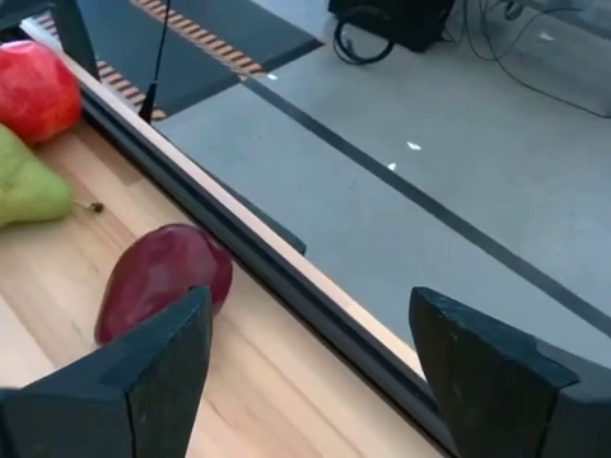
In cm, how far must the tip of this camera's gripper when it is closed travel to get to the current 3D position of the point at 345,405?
16.7

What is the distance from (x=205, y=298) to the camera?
0.319 ft

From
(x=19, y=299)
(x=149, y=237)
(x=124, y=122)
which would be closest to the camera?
(x=149, y=237)

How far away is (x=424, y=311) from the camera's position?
0.331ft

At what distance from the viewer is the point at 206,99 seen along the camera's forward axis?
170.5 cm

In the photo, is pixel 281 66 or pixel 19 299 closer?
pixel 19 299

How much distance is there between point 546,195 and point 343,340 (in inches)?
65.69

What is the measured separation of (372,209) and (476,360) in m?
1.410

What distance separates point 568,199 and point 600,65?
3.753 feet

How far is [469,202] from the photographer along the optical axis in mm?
1559

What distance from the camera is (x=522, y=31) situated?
2.432 m

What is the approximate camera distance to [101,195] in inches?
12.57

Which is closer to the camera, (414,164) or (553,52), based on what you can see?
(414,164)

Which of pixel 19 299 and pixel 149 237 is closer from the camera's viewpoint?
pixel 149 237

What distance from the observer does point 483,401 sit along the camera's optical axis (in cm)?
7.9

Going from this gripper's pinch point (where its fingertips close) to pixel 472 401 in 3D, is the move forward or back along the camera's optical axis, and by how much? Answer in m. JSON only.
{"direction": "back", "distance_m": 0.028}

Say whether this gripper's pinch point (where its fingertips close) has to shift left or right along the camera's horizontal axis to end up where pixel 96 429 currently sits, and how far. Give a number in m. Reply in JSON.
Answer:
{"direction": "left", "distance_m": 0.029}

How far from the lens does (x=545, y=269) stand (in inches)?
56.21

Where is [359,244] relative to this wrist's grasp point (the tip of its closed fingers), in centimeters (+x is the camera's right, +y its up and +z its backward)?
(17.1, -3.3, -126.5)

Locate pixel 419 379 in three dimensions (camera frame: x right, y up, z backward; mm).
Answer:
(67, -89, -249)

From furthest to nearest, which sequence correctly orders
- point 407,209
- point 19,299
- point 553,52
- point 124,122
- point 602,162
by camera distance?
point 553,52
point 602,162
point 407,209
point 124,122
point 19,299

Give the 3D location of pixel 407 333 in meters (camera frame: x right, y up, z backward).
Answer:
(0.289, -0.298, -1.196)

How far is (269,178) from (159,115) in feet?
1.755

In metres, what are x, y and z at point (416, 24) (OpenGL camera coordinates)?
(0.537, 0.992, -2.045)

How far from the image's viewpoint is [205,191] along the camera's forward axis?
1.050 ft

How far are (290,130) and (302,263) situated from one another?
1.429 m
